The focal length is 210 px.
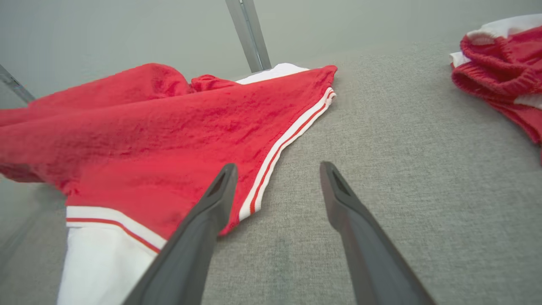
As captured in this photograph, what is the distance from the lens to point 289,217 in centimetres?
15.2

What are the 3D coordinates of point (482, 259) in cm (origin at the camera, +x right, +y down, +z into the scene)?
(11.5, 5.8, 10.6)

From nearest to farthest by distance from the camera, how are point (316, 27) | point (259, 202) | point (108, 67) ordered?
point (259, 202), point (316, 27), point (108, 67)

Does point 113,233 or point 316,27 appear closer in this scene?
point 113,233

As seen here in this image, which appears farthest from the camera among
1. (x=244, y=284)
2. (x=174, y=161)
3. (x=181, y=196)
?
(x=174, y=161)

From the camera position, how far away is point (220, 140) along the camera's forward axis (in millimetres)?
223

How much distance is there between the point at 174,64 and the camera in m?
0.723

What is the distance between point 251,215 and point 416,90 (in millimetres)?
206

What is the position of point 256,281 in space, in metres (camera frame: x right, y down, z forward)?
(-0.008, 0.082, 0.131)

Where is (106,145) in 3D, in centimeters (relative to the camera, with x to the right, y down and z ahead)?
(-17.5, -0.7, 21.9)

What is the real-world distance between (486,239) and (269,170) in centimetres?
14.4

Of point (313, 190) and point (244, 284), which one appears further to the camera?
point (313, 190)

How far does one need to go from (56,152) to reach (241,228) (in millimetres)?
219

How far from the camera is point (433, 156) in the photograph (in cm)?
15.3

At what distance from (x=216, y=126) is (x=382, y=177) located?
0.166 meters

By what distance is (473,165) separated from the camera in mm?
141

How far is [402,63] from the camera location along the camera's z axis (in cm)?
25.9

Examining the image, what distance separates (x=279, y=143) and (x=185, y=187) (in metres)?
0.097

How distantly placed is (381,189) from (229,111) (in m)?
0.161

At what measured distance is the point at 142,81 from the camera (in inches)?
10.99

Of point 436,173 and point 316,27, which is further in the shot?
point 316,27

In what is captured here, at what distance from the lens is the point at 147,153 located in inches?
8.89

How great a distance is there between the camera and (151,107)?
217mm
